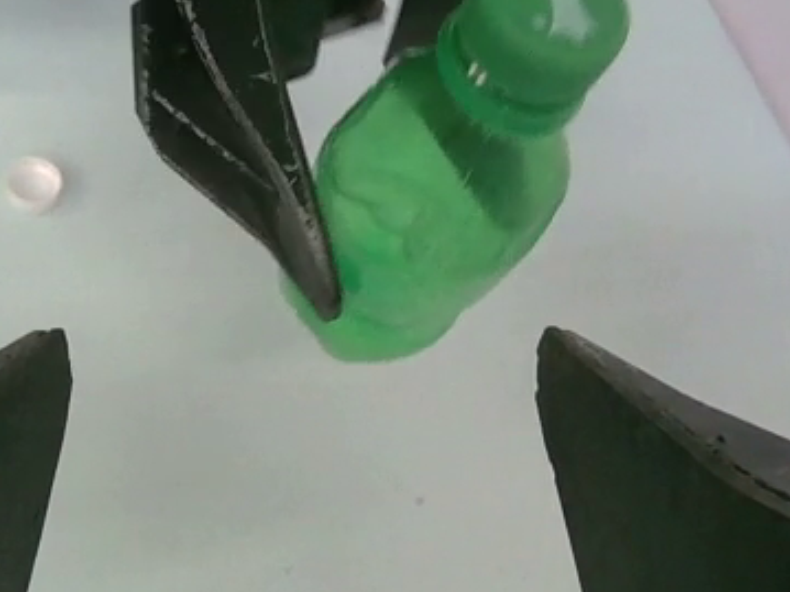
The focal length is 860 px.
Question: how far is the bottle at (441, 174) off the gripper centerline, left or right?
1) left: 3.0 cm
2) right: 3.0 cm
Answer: 2)

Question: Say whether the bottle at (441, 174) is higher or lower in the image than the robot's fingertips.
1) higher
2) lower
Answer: 1)

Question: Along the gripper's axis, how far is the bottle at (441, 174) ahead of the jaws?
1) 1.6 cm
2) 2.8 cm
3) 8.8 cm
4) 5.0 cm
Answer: 4)

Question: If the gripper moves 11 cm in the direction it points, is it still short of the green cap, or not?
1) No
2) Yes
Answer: 1)

